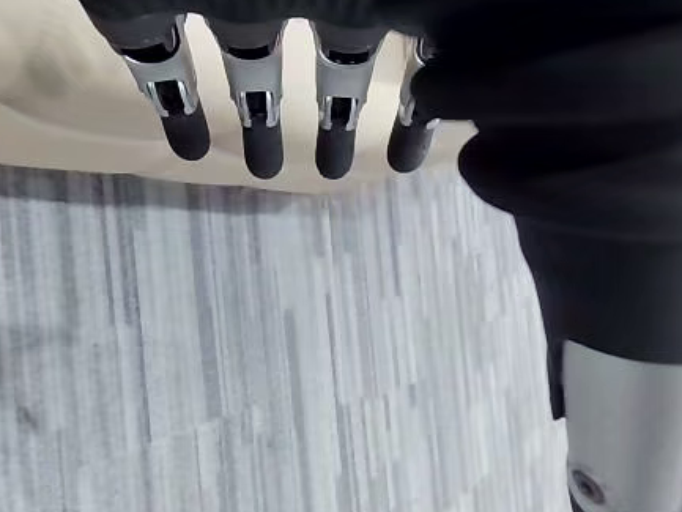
Between point (163, 92) and point (107, 323), the greater distance from the camera belongs to point (107, 323).
Given point (296, 448) and point (593, 186), the farther one from the lens is point (296, 448).
The camera is separated from point (654, 333) by 0.115 meters.
Seen from the camera, point (104, 178) lies at a depth of 0.606 meters.
The range from the camera to point (109, 415) is 0.600 meters.
